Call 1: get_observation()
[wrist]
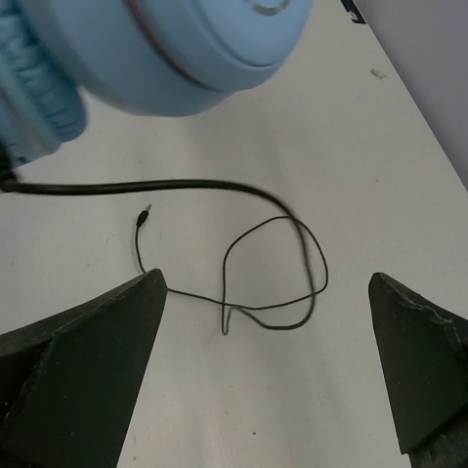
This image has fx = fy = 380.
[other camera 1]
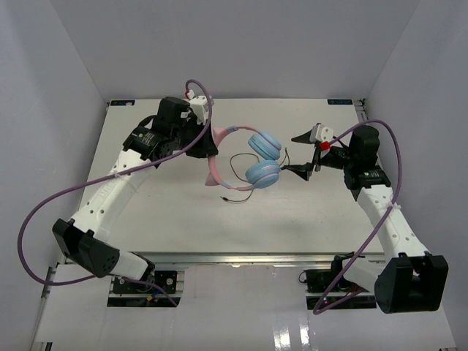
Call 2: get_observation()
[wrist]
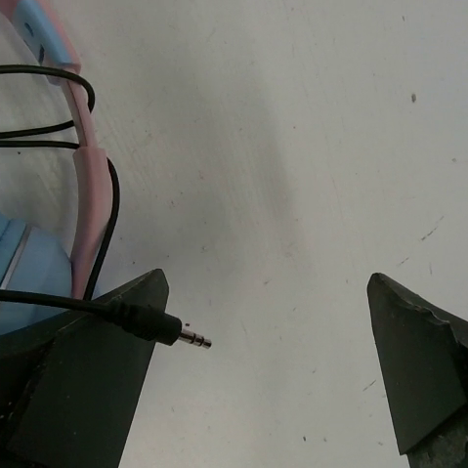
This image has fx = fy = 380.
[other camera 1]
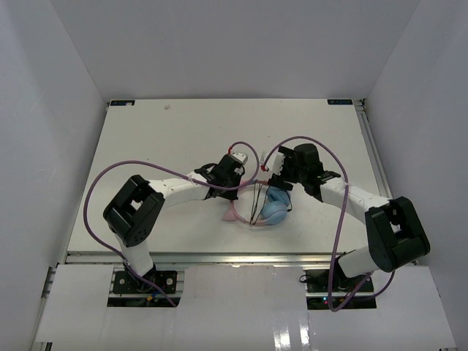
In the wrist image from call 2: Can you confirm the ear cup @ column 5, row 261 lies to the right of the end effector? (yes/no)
No.
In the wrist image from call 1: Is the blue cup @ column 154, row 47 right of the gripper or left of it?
left
